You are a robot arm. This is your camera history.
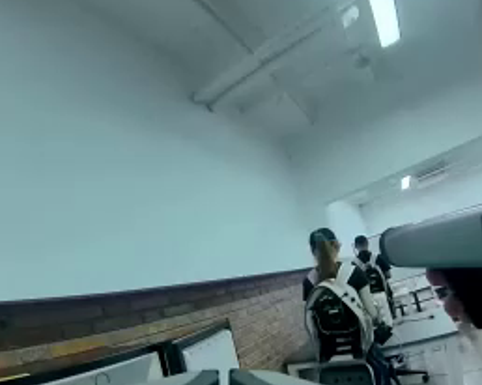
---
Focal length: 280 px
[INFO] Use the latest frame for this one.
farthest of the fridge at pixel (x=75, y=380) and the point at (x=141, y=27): The point at (x=141, y=27).
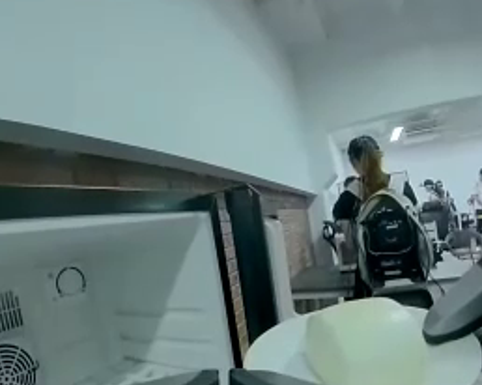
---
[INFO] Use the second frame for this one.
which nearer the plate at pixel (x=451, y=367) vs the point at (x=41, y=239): The plate at pixel (x=451, y=367).
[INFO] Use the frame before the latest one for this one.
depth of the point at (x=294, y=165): 3.6 m.
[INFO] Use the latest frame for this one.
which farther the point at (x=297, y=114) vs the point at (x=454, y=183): The point at (x=454, y=183).
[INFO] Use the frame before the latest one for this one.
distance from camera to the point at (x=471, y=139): 2.8 m.
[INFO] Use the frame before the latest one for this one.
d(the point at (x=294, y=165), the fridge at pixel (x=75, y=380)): 3.4 m.
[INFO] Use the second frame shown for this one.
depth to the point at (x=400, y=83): 2.9 m.
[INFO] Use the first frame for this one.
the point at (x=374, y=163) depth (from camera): 3.2 m.
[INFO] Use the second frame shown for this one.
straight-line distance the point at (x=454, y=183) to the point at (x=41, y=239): 5.4 m.
